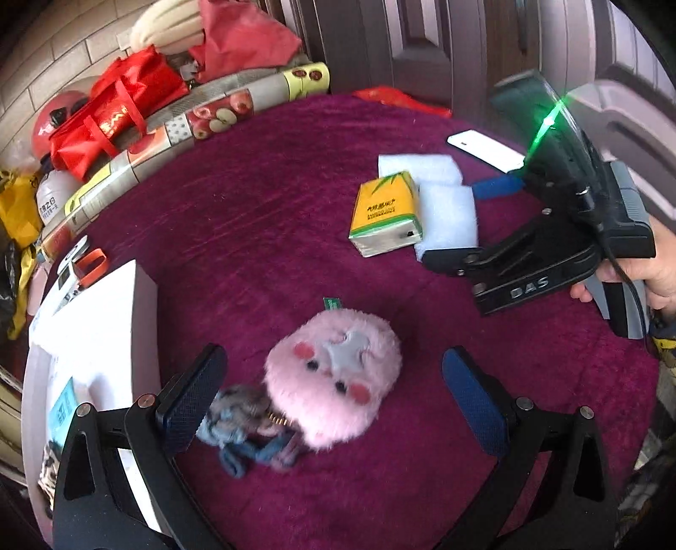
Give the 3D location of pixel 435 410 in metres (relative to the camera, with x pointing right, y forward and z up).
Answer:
(0.057, 0.126, -0.076)

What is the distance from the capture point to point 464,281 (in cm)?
17.6

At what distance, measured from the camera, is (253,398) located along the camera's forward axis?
0.113m

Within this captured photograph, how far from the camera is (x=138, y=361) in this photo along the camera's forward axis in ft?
0.442

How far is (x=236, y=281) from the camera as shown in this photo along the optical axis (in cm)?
20.9

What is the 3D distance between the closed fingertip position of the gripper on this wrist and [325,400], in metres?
0.033

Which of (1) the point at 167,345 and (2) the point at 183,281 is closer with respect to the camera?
(1) the point at 167,345

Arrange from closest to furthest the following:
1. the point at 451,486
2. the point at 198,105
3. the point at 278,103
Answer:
the point at 451,486, the point at 198,105, the point at 278,103

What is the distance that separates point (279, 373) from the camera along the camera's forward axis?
11.2 centimetres

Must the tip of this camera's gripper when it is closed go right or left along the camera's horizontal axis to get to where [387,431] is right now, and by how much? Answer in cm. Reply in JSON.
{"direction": "right", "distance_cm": 2.9}

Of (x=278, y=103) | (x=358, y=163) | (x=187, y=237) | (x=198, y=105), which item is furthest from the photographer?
(x=278, y=103)

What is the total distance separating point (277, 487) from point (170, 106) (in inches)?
30.04

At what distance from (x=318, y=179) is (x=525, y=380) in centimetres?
28.2

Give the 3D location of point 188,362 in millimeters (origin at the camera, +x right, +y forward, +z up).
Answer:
(-110, 166, -64)

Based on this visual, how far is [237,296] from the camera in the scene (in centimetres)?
19.9

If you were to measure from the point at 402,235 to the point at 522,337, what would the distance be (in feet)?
0.374

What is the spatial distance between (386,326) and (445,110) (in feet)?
2.446

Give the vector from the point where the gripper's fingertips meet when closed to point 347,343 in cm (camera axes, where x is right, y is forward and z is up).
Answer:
(0.6, -1.1, 0.4)

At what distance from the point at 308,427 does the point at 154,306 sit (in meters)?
0.182

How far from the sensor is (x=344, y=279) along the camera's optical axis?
0.196 meters

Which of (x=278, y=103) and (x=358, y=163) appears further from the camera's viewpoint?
(x=278, y=103)

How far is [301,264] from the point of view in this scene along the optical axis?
211 mm

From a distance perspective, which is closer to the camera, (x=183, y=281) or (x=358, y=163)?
(x=183, y=281)

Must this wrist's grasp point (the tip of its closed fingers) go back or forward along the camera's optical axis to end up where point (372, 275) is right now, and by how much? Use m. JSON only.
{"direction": "forward", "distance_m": 0.063}

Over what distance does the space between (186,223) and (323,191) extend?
174 mm

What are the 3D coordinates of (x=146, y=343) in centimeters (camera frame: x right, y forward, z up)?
(-14.5, 15.7, -5.1)

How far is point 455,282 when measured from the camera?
0.177 metres
